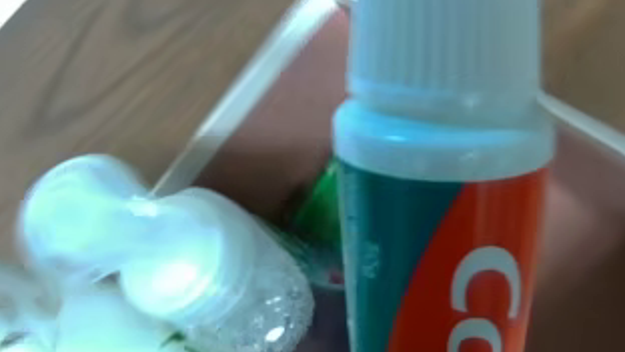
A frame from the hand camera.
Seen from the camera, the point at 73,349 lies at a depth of 0.20 m.
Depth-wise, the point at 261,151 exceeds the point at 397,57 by 0.23 m.
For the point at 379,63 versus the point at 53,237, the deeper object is the point at 53,237.
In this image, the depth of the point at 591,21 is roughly 0.31 m.
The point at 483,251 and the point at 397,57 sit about 0.02 m from each other.
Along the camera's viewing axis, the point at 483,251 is 0.06 m out.
